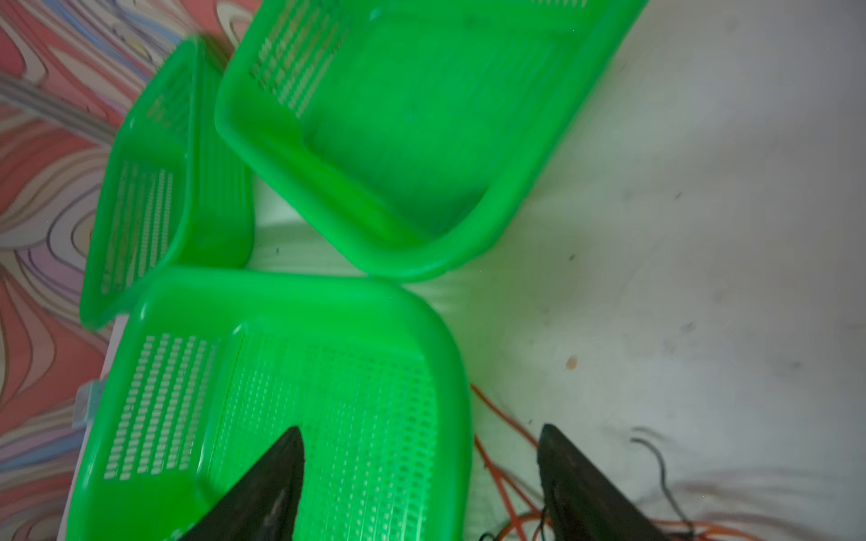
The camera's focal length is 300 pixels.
The gripper lines up with the green basket at (200,211) by moving to the left.
In this photo, the way the green perforated plastic tray at (398,111) must go, left or right, to reach the green basket at (200,211) is left.
The green perforated plastic tray at (398,111) is the target; the vertical direction the green basket at (200,211) needs to travel in the image is up.
